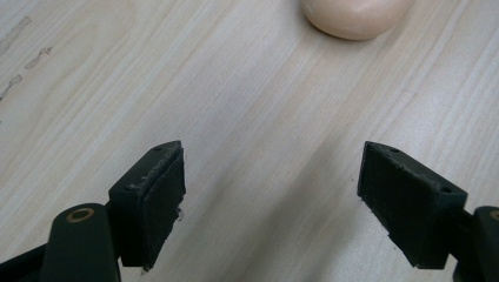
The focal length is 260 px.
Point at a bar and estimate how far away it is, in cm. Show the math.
Pixel: (356, 18)
Opposite edges: (308, 20), (398, 20)
Apparent span = 398 - 308 = 90 px
Actual span ≈ 4.4 cm
Distance = focal length × actual span / apparent span = 260 × 4.4 / 90 = 12.7 cm
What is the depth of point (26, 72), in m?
0.15
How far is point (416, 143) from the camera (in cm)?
13.0
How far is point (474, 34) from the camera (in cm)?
14.1
